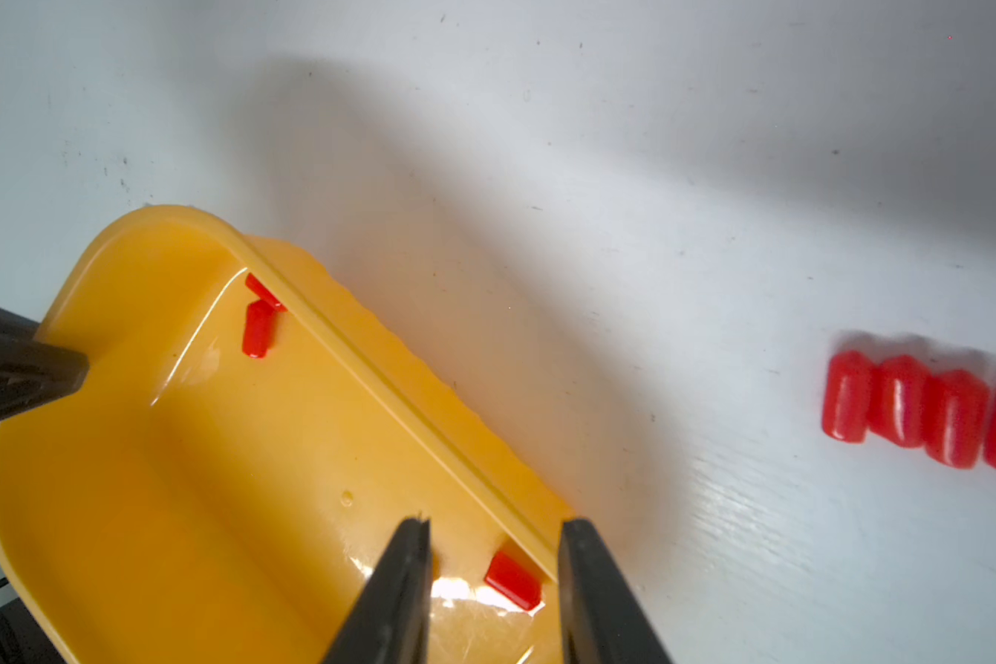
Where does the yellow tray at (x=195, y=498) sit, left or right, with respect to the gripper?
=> left
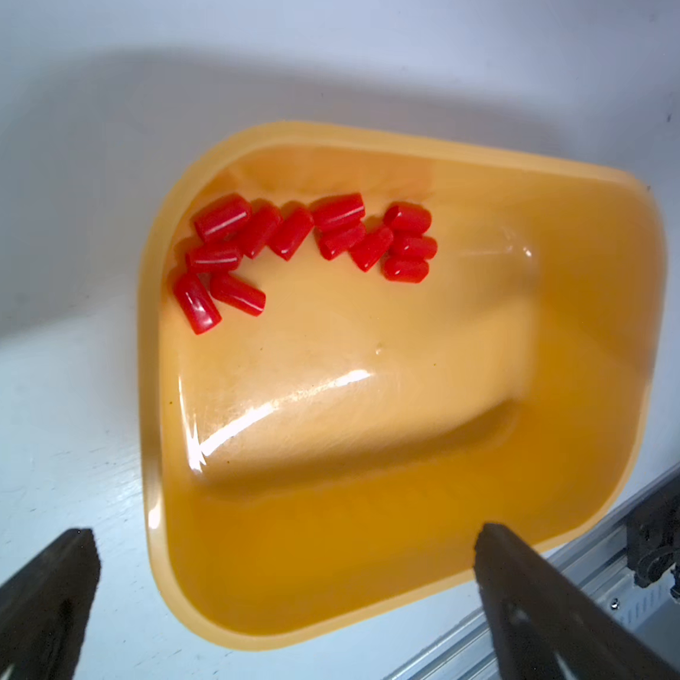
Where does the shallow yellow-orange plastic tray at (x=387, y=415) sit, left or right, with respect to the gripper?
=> right
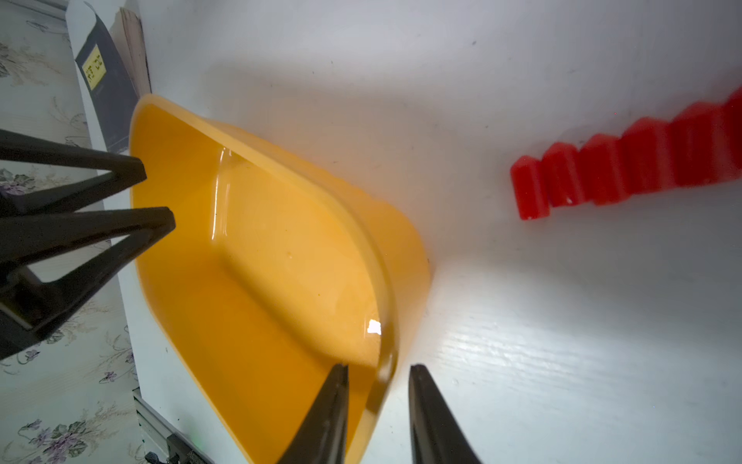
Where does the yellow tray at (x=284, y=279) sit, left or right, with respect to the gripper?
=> left
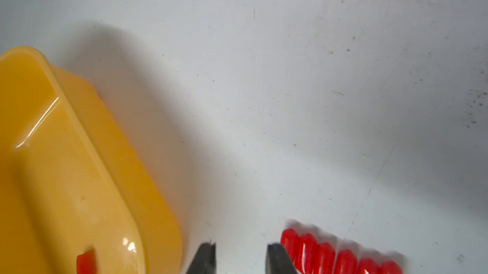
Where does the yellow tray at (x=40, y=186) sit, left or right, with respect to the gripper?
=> left
